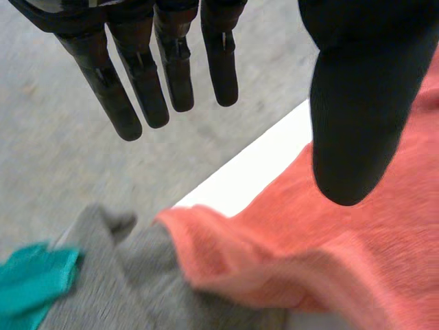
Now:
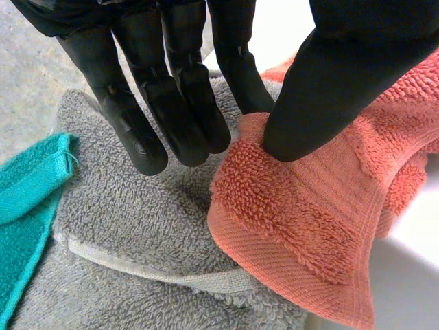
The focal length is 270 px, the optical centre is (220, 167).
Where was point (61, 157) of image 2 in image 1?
[66, 272]
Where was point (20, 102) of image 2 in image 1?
[50, 184]
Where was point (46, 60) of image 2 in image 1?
[84, 154]
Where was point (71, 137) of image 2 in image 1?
[79, 252]
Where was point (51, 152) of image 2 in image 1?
[59, 264]
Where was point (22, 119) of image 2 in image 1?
[47, 198]
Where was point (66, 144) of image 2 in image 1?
[72, 260]
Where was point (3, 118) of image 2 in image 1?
[31, 195]
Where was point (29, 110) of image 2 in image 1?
[55, 191]
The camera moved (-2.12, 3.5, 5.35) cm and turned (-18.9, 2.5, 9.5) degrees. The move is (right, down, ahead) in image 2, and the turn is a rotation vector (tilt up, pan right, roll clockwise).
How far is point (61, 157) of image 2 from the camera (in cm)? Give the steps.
In image 1: (66, 272)
Lens distortion: small
Corrected for the turn = (66, 272) rotated by (18.9, -2.5, -9.5) degrees = (75, 203)
Disparity in y = 203 - 157 = 46 px
Pixels from centre = 203 - 167 = 36 px
Depth = (focal length * move down - pixels from centre * move ahead) / disparity = (270 * 3.5 - 36 * 5.35) / 46 = (945 - 192.6) / 46 = 752.4 / 46 = 16.4 cm
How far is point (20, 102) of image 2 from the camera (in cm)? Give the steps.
In image 1: (50, 184)
Lens distortion: small
Corrected for the turn = (50, 184) rotated by (18.9, -2.5, -9.5) degrees = (28, 124)
Disparity in y = 124 - 102 = 22 px
Pixels from centre = 124 - 167 = -43 px
Depth = (focal length * move down - pixels from centre * move ahead) / disparity = (270 * 3.5 - (-43) * 5.35) / 22 = (945 - (-230.05)) / 22 = 1175.05 / 22 = 53.4 cm
